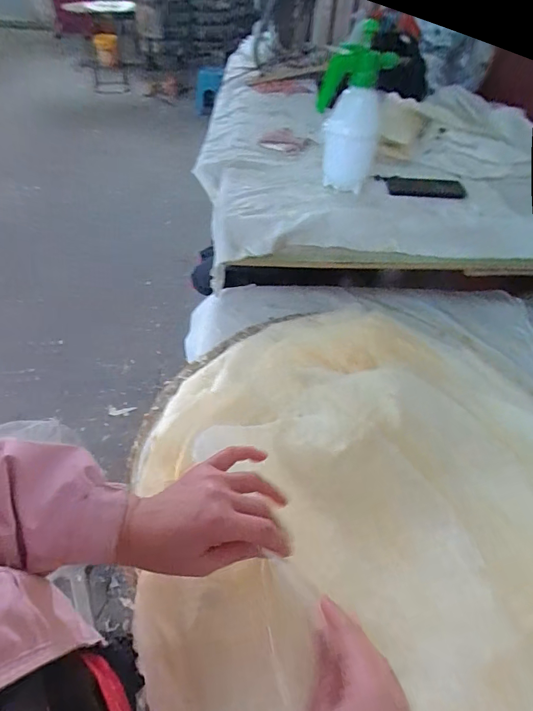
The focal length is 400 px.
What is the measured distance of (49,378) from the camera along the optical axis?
1.651 m

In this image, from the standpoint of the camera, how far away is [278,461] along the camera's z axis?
1.788 feet

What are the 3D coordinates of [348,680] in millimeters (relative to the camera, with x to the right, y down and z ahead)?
(57, 223, 273)

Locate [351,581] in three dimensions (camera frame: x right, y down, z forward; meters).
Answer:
(0.098, 0.259, 0.457)

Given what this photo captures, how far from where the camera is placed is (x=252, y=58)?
179.7cm

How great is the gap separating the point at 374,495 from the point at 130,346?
4.934 feet

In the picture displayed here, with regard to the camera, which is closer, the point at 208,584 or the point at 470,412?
the point at 208,584

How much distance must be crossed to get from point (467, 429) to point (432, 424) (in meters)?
0.051

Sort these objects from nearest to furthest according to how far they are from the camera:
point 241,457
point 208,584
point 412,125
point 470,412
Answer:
point 241,457
point 208,584
point 470,412
point 412,125

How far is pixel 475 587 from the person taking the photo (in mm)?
440

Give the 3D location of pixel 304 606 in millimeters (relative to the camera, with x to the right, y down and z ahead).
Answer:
(42, 276, 437)

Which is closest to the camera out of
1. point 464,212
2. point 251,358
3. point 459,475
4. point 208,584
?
point 208,584

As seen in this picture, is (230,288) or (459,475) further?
(230,288)

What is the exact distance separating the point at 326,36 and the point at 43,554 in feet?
9.202

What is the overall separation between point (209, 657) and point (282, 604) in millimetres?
90

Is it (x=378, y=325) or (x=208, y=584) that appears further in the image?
(x=378, y=325)

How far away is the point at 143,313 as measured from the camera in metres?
1.925

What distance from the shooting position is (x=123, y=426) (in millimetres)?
1497

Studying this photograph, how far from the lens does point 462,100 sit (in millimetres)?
1203

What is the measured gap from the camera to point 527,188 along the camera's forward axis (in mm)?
922

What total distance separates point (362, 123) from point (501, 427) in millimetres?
638

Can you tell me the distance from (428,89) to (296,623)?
5.614 feet

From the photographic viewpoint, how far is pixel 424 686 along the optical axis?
387 millimetres
